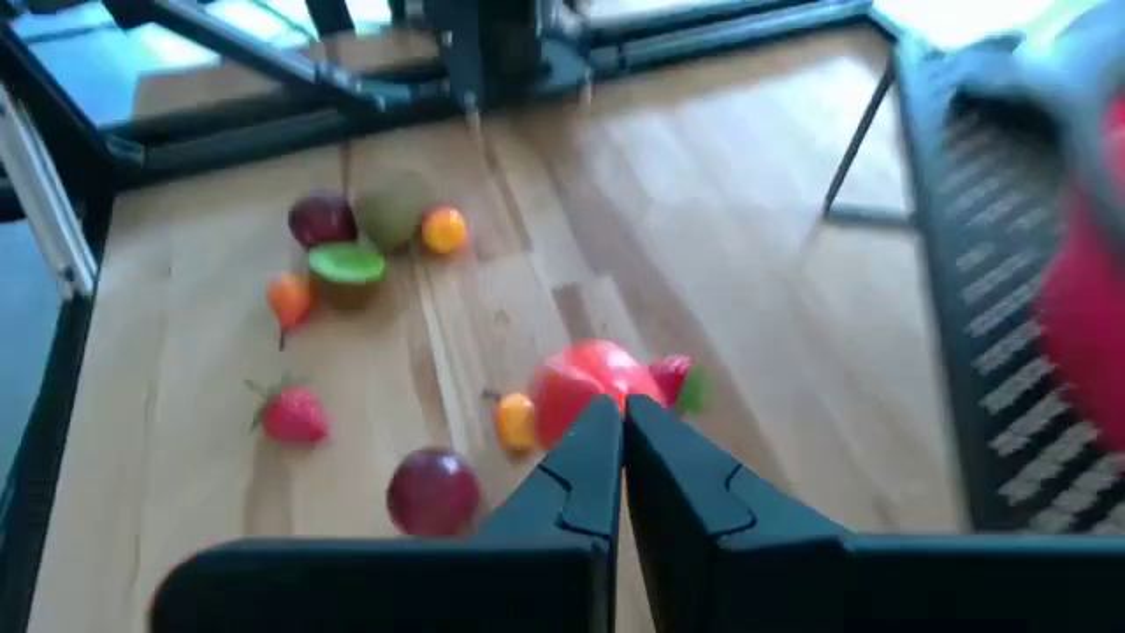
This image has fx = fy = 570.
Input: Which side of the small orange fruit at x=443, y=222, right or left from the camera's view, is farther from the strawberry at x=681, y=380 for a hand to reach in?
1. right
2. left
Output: 2
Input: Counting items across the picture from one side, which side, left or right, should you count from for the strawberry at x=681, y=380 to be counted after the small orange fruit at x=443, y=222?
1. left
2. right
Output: 1
